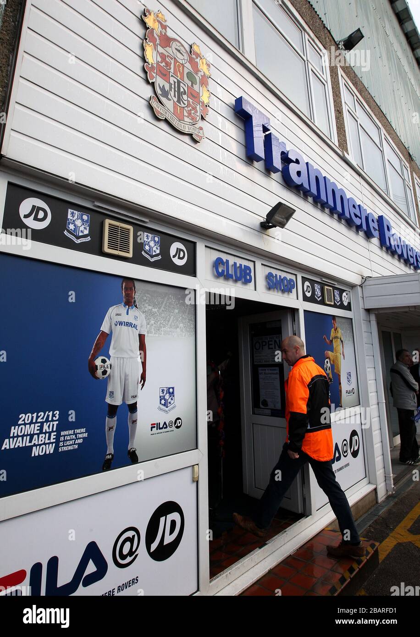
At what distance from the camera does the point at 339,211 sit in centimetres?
501

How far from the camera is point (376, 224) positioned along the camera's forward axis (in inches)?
250

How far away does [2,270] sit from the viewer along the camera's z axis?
5.51 feet

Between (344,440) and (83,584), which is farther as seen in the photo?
(344,440)

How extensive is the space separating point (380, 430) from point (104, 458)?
488cm

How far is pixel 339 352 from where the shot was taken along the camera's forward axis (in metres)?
4.79

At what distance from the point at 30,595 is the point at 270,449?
2.89m

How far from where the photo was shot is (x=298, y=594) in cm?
256

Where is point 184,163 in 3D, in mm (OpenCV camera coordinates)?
(-213, -1273, 2725)

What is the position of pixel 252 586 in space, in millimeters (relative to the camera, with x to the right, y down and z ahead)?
(350, 2186, 2709)

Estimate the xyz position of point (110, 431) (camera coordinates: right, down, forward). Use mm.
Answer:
(-608, 689, 2023)

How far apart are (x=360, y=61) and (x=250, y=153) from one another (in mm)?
5678

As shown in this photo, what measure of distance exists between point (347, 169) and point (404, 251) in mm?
2981

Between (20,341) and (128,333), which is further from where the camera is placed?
(128,333)

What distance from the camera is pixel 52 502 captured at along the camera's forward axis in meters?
1.71

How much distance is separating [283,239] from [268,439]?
2390mm

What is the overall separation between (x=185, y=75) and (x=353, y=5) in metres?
6.70

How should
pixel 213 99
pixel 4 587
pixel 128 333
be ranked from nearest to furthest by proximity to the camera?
pixel 4 587, pixel 128 333, pixel 213 99

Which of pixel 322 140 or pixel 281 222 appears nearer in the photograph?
pixel 281 222

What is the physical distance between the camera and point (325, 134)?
197 inches

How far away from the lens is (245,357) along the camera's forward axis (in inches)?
173

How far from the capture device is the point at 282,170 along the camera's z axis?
3947mm

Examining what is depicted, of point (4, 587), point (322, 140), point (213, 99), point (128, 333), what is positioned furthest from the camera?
point (322, 140)
